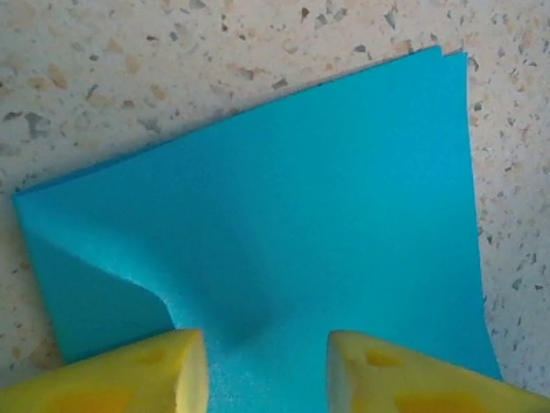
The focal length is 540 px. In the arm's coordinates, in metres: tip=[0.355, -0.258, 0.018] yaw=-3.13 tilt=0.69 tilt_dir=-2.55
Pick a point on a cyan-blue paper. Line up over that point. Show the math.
Cyan-blue paper: pixel (312, 214)
Going straight down, the gripper lands at: (240, 343)
Error right in the image ≈ 0.016 m
Error up in the image ≈ 0.023 m
Image right, in the arm's axes = (cos(yaw), sin(yaw)) = (cos(-3.13), sin(-3.13)) = (-1.000, -0.012)
Image up, in the arm's axes = (-sin(yaw), cos(yaw)) = (0.012, -1.000)
Move = error right × image right + error up × image up = 0.016 × (-1.000, -0.012) + 0.023 × (0.012, -1.000) = (-0.016, -0.023) m
New position = tip + move = (0.355, -0.258) + (-0.016, -0.023) = (0.339, -0.281) m
Length of the move = √((-0.016)² + (-0.023)²) = 0.028 m
Lined up before the move (within 0.02 m)? 0.028 ≥ 0.02, so no
